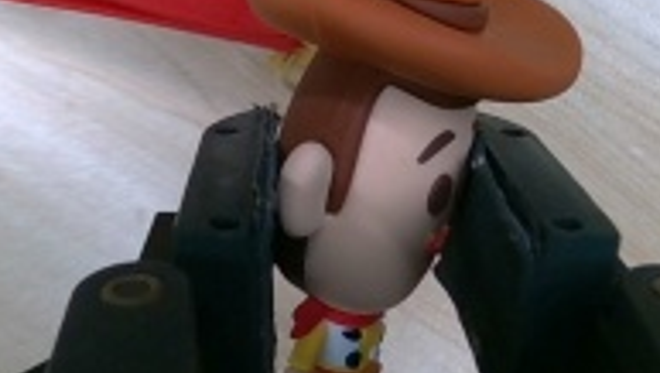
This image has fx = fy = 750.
(1) what is distance of the surface at (x=87, y=42) to the camera
Tell me briefly.
Solution: About 167 millimetres.
(2) Which one is closer up, the surface at (x=182, y=100) or the surface at (x=189, y=357)? Tell me briefly.
Solution: The surface at (x=189, y=357) is closer.
(3) Find the depth of the surface at (x=340, y=111). Tell me briefly.
Solution: The camera is 89 millimetres from the surface at (x=340, y=111).
(4) Estimate the camera's range to the surface at (x=5, y=1). Tell me briefly.
Solution: Somewhere near 165 millimetres.
(5) Please identify which of the surface at (x=73, y=371) and the surface at (x=131, y=186) is nearest the camera. Tell me briefly.
Solution: The surface at (x=73, y=371), I think.
(6) How far does the surface at (x=340, y=111) sit from the surface at (x=87, y=42)? Tell me briefly.
Solution: Around 99 millimetres.
